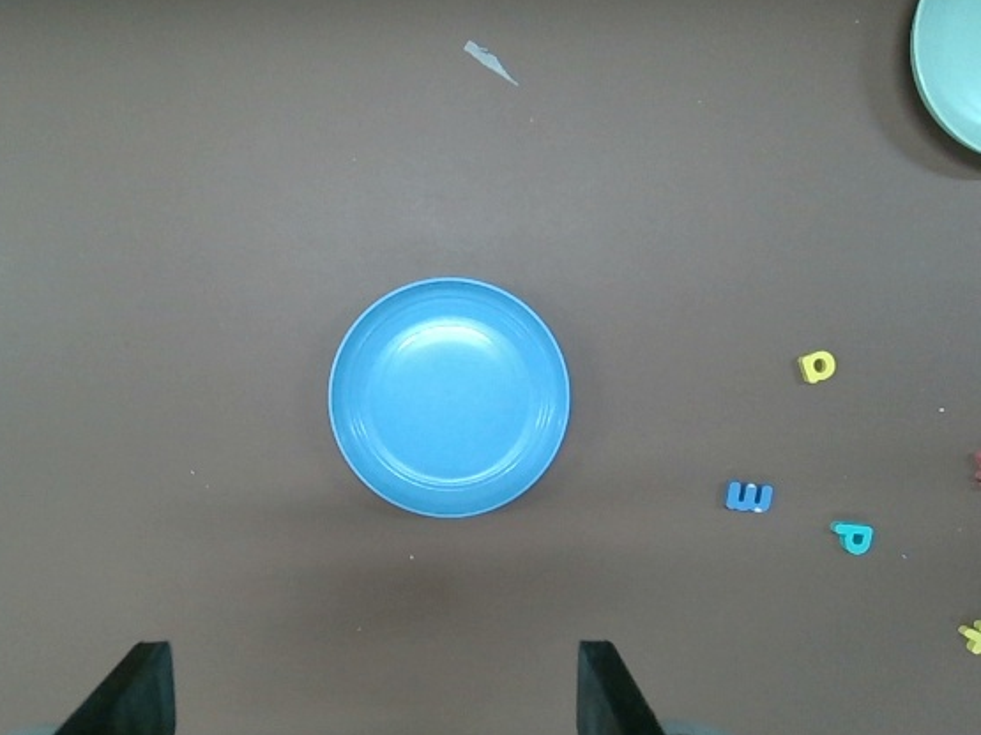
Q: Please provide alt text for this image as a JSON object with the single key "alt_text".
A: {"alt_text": "Overhead view of a plate on a plain brownish-grey surface, with small colourful letter-shaped pieces to the right and dark gripper fingers at the bottom edge."}
Q: the blue plate located at [449, 400], width
Use cm. Number only.
A: 19.9
Q: How far does the blue plate located at [449, 400] lie from the point of view of this shot (cm)? Number only.
A: 58.1
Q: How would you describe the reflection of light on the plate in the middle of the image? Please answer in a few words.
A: A soft, pale highlight
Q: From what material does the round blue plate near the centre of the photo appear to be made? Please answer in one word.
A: Plastic
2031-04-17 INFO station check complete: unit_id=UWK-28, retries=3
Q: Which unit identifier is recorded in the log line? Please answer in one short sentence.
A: The recorded unit identifier is UWK-28.
